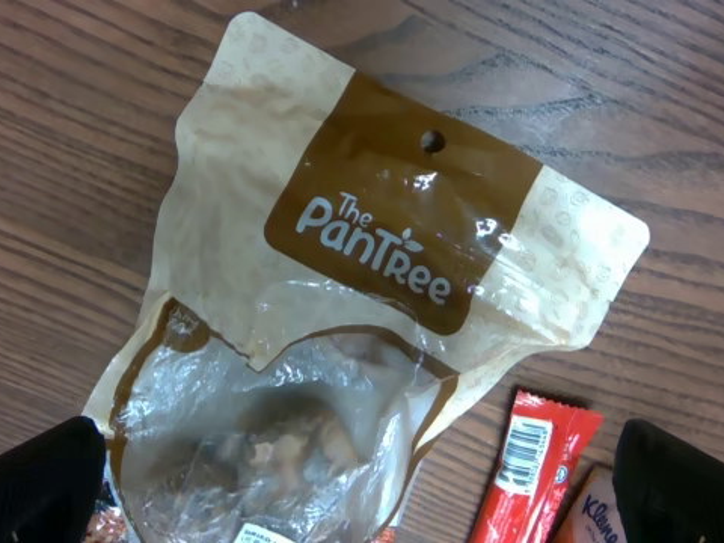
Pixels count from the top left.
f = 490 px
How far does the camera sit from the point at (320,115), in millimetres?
Approx. 158 millimetres
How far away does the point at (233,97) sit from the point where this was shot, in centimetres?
Approx. 16.0 centimetres
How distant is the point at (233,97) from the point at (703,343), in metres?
Approx. 0.194 metres
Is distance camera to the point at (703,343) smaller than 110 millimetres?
No
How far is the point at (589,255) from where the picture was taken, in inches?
Approx. 6.4 inches
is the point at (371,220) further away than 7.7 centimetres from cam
Yes
